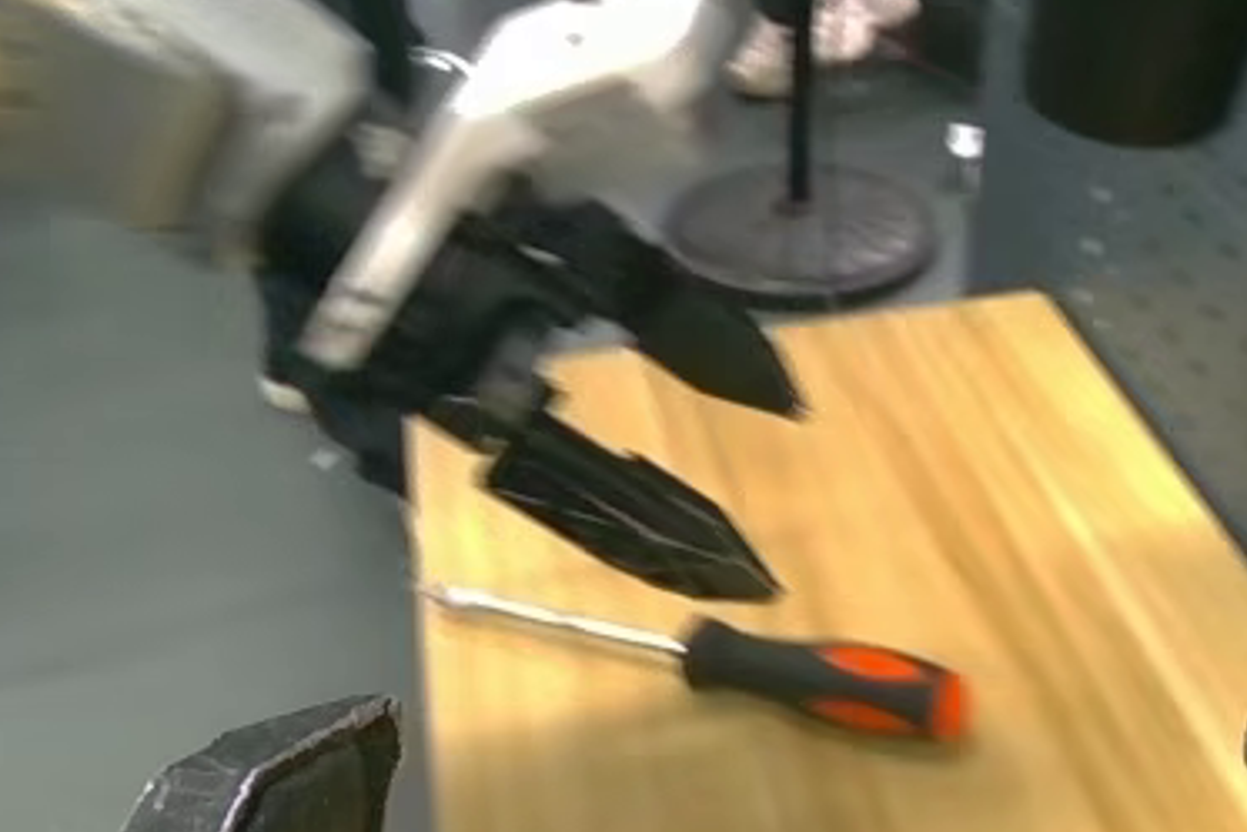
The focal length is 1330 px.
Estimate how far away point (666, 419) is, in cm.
52.4
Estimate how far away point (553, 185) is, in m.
0.293
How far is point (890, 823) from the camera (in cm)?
37.1
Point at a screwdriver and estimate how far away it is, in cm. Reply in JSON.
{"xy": [854, 686], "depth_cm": 39.1}
